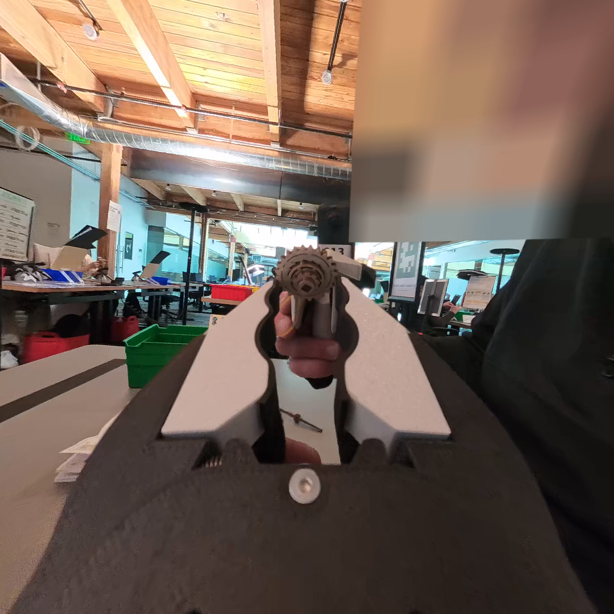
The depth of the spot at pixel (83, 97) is 3.39 m.
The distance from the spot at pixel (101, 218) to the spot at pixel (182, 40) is 2.63 m.
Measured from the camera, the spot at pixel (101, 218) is 3.96 m away.
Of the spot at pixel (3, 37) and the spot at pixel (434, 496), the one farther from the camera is the spot at pixel (3, 37).
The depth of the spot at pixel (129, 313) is 3.45 m.
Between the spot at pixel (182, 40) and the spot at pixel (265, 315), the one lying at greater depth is the spot at pixel (182, 40).
